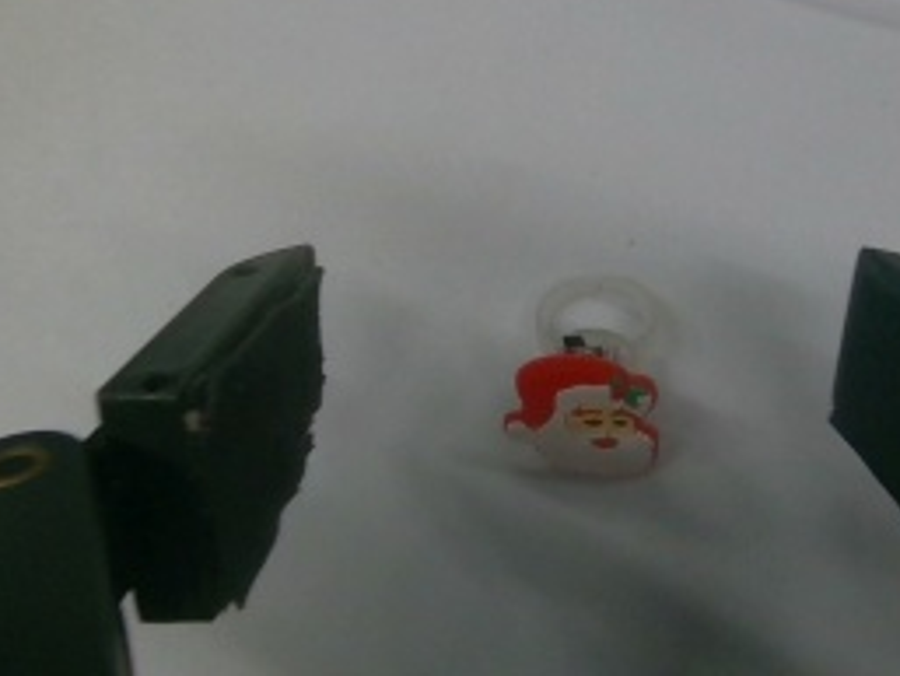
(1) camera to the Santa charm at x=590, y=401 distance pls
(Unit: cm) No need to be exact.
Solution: 11 centimeters
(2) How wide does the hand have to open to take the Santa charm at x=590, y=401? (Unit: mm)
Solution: 20 millimeters
